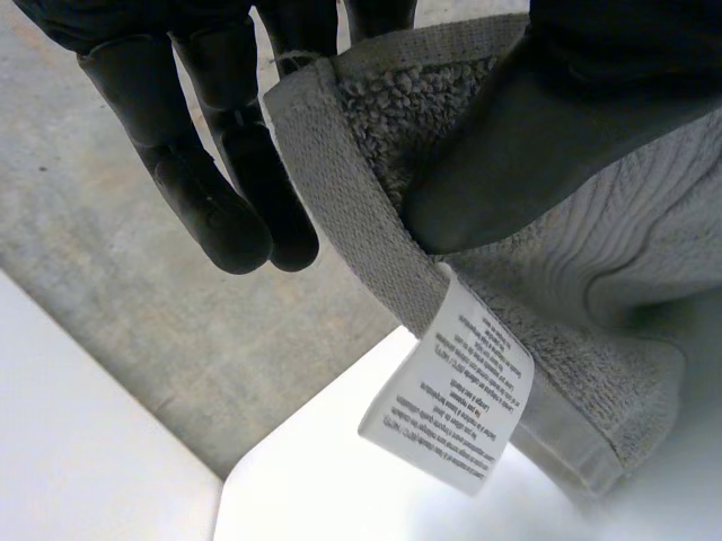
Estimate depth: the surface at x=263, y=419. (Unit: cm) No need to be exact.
~66 cm
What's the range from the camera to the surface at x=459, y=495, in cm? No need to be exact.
~33 cm
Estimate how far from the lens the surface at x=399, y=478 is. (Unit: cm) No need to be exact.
~38 cm
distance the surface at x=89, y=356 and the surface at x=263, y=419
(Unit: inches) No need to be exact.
~10 in
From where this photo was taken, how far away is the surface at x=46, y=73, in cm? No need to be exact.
~53 cm
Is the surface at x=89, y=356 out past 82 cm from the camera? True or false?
False
